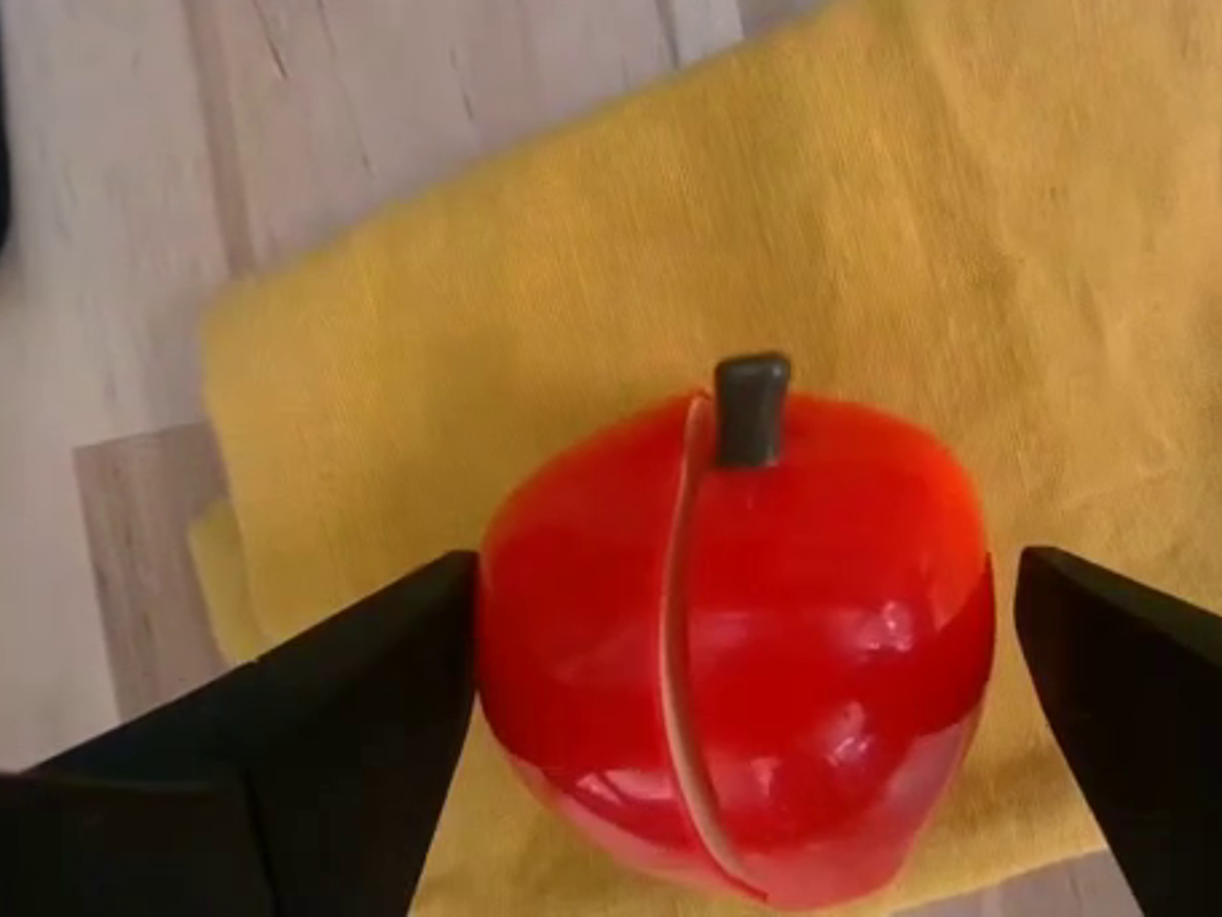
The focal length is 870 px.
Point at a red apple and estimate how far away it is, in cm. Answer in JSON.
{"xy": [732, 634], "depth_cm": 8.3}
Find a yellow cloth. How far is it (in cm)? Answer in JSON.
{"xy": [1092, 248], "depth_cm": 11.3}
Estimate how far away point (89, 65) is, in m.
0.152
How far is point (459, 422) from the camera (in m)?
0.128
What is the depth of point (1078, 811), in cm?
11.7
